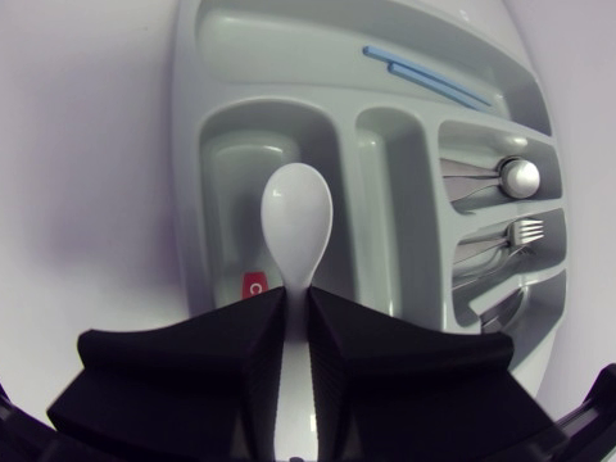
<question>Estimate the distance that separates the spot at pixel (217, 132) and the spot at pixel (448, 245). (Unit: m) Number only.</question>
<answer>0.123</answer>
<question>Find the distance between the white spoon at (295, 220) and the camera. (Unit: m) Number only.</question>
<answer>0.106</answer>
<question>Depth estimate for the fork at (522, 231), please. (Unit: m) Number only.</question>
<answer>0.241</answer>
